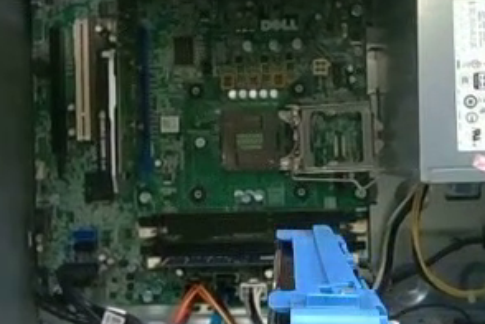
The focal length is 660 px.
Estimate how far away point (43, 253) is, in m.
0.475
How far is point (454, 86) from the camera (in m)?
0.334
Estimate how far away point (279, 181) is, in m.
0.476
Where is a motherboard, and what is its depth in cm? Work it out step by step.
Position in the image: (208, 118)
Opposite edges: (34, 137), (376, 135)
Span in the image = sqrt((376 - 34)^2 + (137 - 135)^2) = 342 px
Physical span ≈ 24.7 cm
Depth = focal length * physical span / span in the image = 660 * 24.7 / 342 = 47.7 cm
